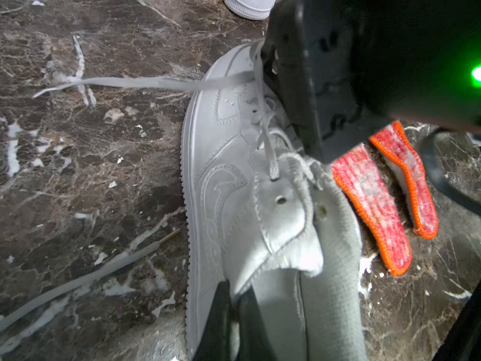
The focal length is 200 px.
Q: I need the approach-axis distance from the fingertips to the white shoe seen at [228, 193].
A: 3.7 centimetres
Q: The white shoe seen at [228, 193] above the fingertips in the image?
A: Yes
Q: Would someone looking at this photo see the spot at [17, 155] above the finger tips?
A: Yes
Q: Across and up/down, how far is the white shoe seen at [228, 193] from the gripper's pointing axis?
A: Left: 0.1 centimetres, then up: 2.7 centimetres
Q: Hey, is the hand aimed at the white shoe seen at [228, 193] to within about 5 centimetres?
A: Yes
